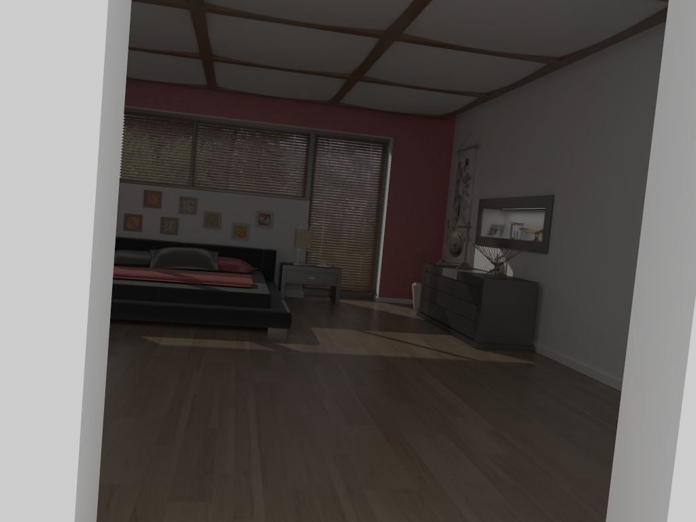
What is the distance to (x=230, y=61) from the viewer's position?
5590 millimetres

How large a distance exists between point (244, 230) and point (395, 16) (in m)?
3.83

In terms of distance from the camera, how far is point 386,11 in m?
3.90

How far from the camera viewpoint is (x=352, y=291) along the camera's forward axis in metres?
7.86

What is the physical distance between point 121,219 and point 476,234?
4099 mm

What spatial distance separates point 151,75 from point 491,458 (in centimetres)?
533

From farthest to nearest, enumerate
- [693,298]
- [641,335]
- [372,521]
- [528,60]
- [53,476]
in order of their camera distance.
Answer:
[528,60]
[372,521]
[641,335]
[693,298]
[53,476]

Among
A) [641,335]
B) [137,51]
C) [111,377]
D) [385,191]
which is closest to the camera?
[641,335]

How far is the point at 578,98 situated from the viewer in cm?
493

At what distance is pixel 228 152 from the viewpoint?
293 inches

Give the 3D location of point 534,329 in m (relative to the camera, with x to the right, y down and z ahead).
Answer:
(1.65, 0.61, 5.34)

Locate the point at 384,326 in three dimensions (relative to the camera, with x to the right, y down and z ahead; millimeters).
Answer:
(354, 639, 5873)

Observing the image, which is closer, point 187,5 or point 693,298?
point 693,298

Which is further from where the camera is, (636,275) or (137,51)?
(137,51)

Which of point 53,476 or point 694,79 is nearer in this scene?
point 53,476

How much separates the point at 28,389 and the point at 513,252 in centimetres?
529

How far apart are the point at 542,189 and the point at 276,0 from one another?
2895mm

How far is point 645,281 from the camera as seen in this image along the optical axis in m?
1.43

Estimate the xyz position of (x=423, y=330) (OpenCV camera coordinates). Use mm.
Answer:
(735, 676, 5845)

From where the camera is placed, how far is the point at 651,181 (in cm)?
143

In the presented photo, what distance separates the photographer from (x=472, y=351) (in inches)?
197

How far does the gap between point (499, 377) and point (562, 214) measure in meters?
1.65

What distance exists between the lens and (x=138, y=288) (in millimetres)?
4915
